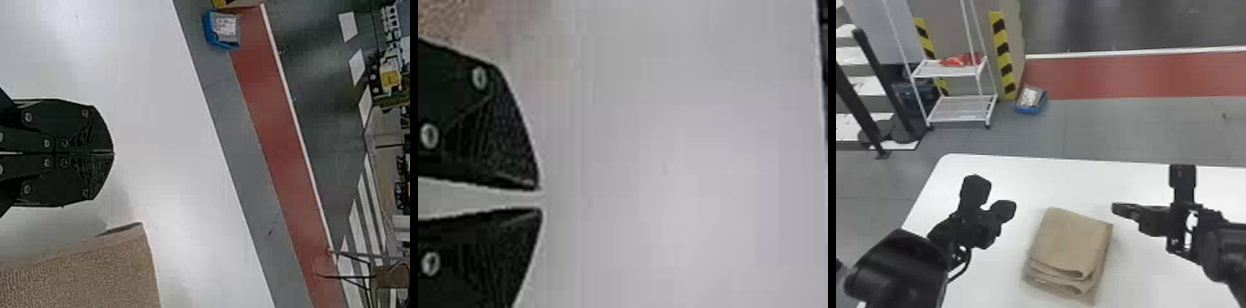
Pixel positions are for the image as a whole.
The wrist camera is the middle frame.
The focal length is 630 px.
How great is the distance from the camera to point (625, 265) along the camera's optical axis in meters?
0.29

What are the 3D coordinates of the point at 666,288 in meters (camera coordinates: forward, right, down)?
(0.295, 0.021, 0.063)

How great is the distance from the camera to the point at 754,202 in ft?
1.17

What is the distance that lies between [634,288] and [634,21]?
166 millimetres

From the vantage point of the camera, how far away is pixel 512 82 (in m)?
0.31

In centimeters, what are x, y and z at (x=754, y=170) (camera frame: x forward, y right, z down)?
(37.2, 7.9, 1.0)

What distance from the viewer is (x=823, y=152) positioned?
0.42 m

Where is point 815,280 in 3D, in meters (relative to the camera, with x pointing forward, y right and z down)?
(0.350, 0.111, 0.074)

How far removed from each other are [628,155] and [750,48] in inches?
6.08

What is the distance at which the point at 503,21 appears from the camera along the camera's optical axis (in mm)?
325

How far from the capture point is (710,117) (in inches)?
14.67

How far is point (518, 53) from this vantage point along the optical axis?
12.61 inches

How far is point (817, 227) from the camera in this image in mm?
375

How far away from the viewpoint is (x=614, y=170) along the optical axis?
316mm
